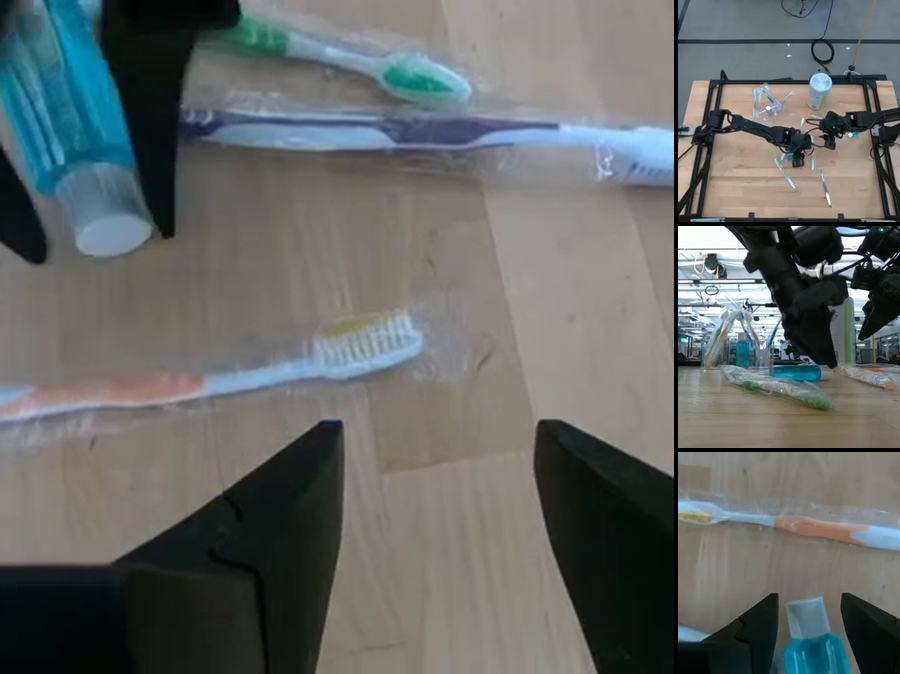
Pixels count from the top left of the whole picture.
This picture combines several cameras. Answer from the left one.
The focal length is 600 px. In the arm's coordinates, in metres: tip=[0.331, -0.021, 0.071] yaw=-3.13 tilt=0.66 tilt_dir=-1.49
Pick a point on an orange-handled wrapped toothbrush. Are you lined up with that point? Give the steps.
Orange-handled wrapped toothbrush: at (118, 396)
Where the gripper would land if lowered vertically: (431, 474)
Gap right in the image ≈ -0.093 m
Gap up in the image ≈ 0.022 m
Image right, in the arm's axes = (cos(yaw), sin(yaw)) = (cos(-3.13), sin(-3.13)) = (-1.000, -0.012)
Image up, in the arm's axes = (-sin(yaw), cos(yaw)) = (0.012, -1.000)
Move = gap right * image right + gap up * image up = -0.093 * (-1.000, -0.012) + 0.022 * (0.012, -1.000) = (0.093, -0.021) m
Target = tip + move = (0.331, -0.021) + (0.093, -0.021) = (0.424, -0.042) m
Distance to move = sqrt(0.093^2 + (-0.021)^2) = 0.095 m
Lined up (within 0.02 m)? 0.095 >= 0.02, so no
